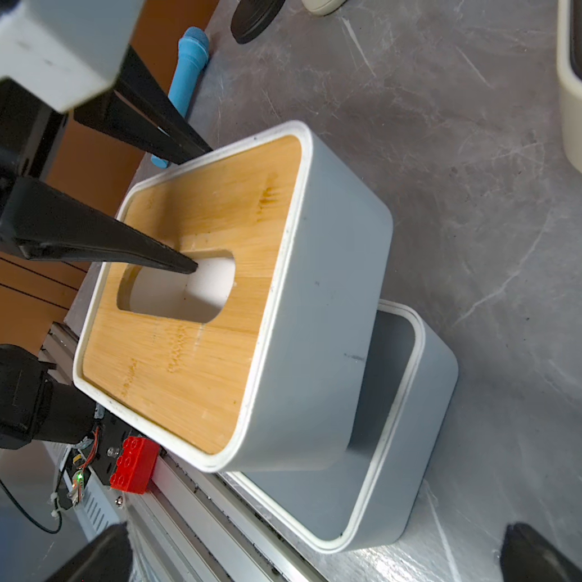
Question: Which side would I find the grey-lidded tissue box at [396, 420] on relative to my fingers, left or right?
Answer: Right

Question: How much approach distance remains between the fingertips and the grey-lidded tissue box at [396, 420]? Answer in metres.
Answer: 0.088 m

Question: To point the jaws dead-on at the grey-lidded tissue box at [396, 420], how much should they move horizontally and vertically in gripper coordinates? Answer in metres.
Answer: Right 0.039 m, down 0.035 m

